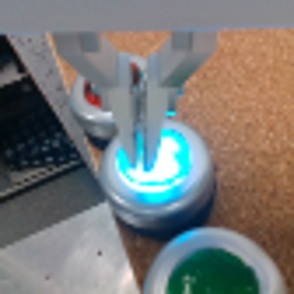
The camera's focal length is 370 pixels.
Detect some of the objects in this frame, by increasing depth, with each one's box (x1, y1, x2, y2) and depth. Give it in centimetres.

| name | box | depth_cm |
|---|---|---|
| green button | [168, 248, 259, 294] | 16.4 |
| glowing blue button | [116, 130, 192, 203] | 19.9 |

